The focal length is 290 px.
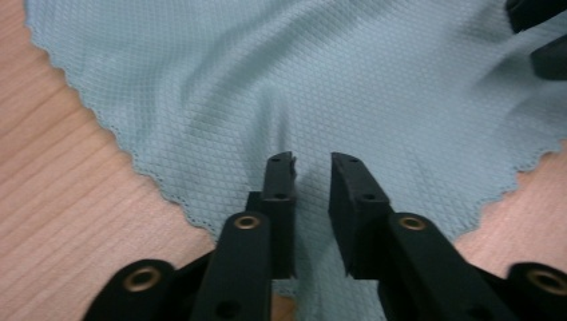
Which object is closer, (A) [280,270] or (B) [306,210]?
(A) [280,270]

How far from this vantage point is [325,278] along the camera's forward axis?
0.088 m

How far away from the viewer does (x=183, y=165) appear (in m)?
0.119

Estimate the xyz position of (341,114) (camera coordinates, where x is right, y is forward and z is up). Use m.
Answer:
(0.023, 0.113, 0.018)

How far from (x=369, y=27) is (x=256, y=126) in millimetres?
77

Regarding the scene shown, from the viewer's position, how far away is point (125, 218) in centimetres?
11.2

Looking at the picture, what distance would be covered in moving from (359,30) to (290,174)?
0.312 feet

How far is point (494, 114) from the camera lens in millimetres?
112

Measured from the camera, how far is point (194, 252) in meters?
0.107

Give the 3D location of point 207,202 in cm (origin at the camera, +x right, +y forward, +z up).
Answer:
(-3.0, 11.3, -1.6)

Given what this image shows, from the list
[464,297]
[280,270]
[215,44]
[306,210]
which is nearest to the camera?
[464,297]

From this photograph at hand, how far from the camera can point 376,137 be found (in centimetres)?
10.8

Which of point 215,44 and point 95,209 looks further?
point 215,44

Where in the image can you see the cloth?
(301, 80)

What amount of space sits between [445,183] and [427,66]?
0.054 meters

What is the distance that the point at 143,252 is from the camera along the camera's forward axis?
0.352 feet

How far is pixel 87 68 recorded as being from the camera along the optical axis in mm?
138

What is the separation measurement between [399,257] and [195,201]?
0.079 metres
